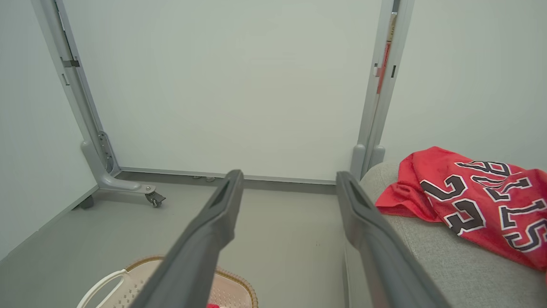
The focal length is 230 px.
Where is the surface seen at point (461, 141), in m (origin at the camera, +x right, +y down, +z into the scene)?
(0.628, -0.042, 0.745)

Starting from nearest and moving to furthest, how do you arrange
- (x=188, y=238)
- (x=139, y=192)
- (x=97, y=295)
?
(x=188, y=238)
(x=97, y=295)
(x=139, y=192)

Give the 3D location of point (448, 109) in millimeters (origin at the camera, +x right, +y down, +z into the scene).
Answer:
(551, -140, 707)

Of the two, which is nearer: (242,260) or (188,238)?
(188,238)

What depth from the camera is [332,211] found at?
0.832 m

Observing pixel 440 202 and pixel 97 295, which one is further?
pixel 97 295

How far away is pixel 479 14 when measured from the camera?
23.04 inches

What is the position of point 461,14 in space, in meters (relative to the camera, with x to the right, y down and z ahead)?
(0.505, -0.378, 0.594)

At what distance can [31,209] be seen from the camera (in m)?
0.633

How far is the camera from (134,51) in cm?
75.1

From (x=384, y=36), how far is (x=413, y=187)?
0.499m

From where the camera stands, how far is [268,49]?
703 mm

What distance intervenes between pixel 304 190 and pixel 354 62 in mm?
510

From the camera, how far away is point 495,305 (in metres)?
0.208

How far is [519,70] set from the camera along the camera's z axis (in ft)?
2.056

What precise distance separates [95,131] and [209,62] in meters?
0.519

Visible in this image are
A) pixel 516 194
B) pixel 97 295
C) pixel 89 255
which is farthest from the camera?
pixel 89 255

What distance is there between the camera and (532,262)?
22.2 centimetres

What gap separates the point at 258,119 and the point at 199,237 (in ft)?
2.449

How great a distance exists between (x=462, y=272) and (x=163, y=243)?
74.6 centimetres

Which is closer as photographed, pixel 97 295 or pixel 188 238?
pixel 188 238

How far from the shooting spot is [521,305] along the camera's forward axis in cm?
20.0

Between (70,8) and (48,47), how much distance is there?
0.532ft
